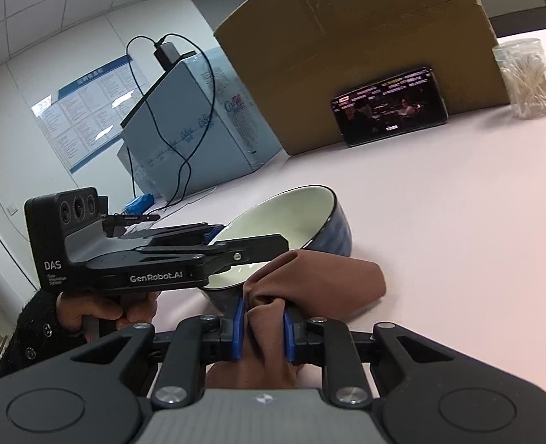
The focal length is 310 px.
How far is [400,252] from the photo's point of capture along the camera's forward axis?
202 mm

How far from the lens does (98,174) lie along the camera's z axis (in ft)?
8.166

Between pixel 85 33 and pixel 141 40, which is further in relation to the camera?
pixel 141 40

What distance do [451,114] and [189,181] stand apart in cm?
65.0

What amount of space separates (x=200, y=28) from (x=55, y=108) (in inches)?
79.15

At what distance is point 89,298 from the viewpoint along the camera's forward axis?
0.711 feet

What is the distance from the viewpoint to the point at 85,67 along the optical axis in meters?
2.358

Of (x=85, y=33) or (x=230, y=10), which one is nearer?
(x=85, y=33)

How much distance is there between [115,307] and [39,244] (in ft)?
0.269

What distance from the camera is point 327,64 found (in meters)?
0.407

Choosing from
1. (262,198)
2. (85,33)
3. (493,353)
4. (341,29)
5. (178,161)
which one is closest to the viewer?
(493,353)

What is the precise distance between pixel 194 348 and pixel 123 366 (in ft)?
0.064

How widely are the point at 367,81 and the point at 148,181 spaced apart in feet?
3.226

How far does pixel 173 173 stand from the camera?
820 millimetres

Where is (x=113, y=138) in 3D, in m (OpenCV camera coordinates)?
(-1.513, -0.811, 2.584)

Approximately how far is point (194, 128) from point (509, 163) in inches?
23.66

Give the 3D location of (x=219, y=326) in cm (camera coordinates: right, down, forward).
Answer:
(-1.8, 3.5, 9.9)

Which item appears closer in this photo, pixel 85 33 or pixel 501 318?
pixel 501 318

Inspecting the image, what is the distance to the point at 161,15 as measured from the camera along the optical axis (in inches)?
112.79

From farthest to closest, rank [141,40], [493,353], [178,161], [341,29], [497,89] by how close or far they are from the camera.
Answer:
[141,40] > [178,161] > [341,29] > [497,89] > [493,353]

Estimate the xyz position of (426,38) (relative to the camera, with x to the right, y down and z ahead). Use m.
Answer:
(0.190, -0.226, 0.297)

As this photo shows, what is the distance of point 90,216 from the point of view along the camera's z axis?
24.3cm

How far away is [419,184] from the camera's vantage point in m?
0.258
